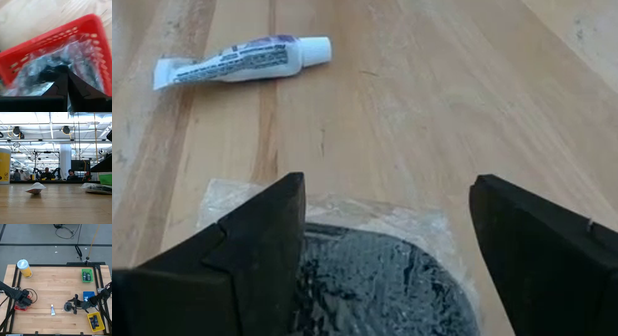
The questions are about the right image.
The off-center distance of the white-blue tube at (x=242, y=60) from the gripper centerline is 69 mm to the left.
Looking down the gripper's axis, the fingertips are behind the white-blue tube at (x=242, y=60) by 127 mm.
